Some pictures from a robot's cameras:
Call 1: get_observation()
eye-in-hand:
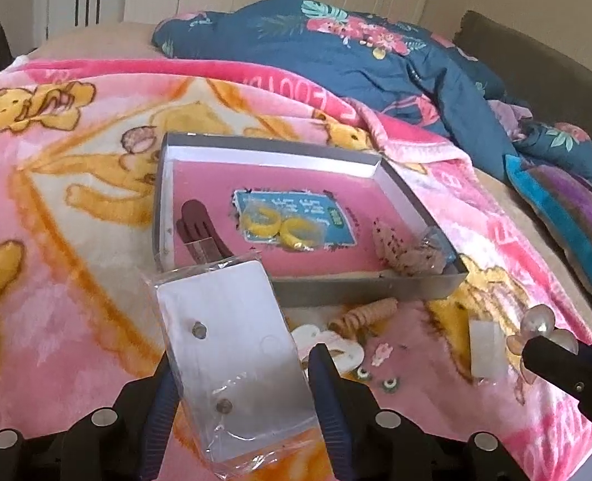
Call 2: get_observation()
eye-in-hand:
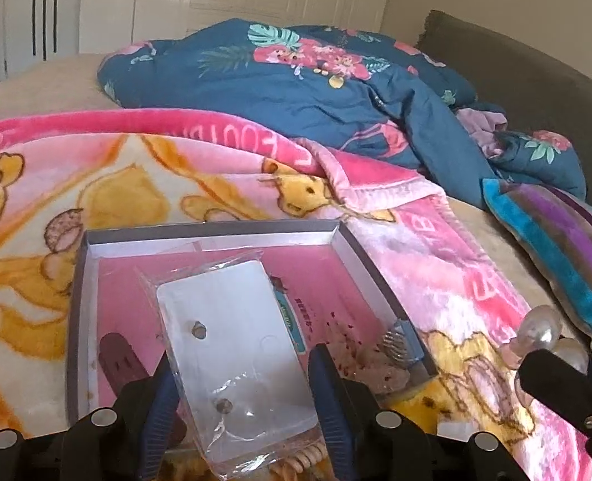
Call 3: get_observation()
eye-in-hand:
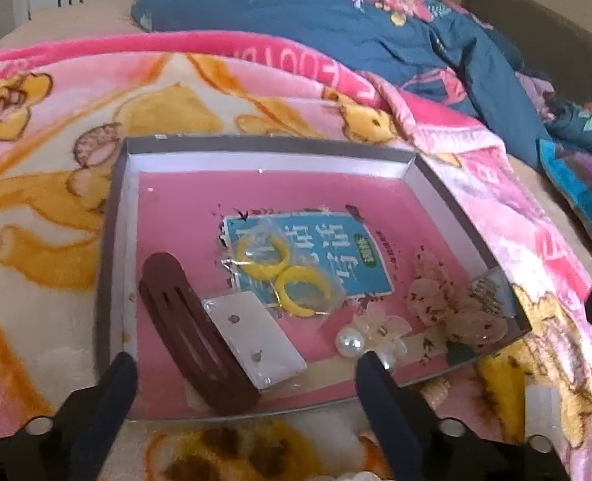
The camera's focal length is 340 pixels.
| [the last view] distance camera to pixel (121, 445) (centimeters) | 13.5 |
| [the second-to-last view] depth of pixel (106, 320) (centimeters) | 27.0 |
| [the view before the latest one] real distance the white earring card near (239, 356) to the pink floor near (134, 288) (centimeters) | 24.7 |
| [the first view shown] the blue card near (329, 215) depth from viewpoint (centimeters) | 38.4 |
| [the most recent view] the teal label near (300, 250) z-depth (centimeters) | 25.6 |
